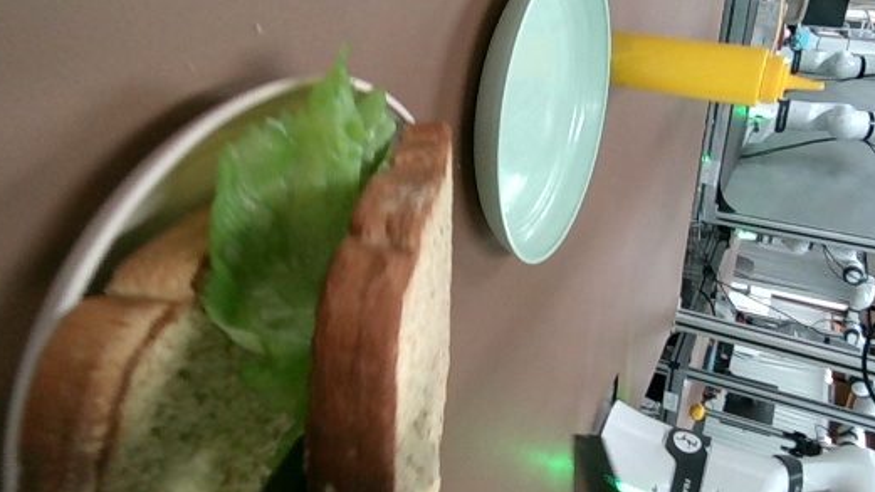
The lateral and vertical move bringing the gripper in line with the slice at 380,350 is 1 centimeter left and 4 centimeters up.
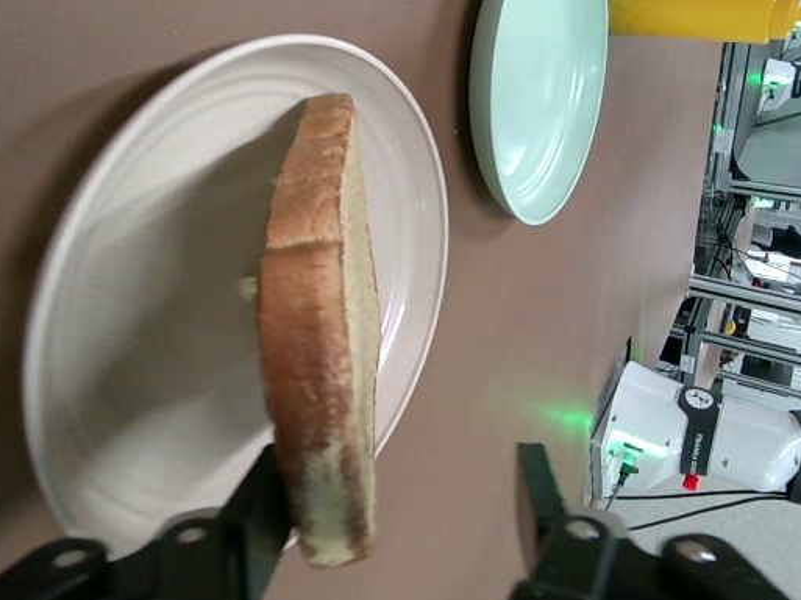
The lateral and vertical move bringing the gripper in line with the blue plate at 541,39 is 8 centimeters right and 18 centimeters up.
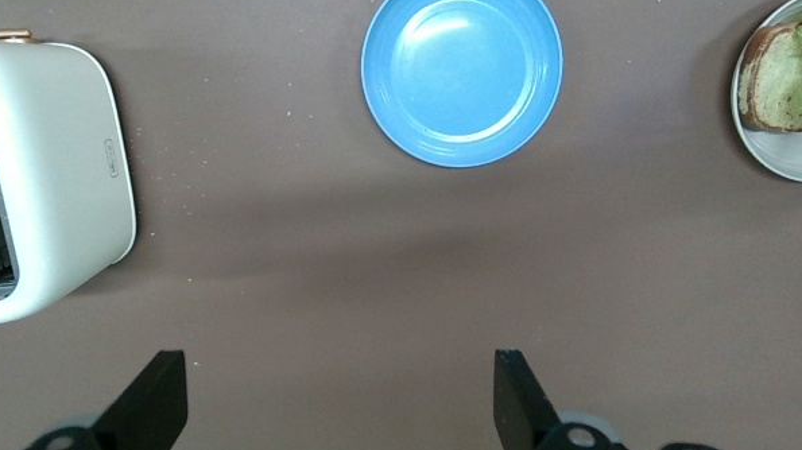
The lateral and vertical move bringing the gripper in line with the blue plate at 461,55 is 10 centimeters right and 14 centimeters up.
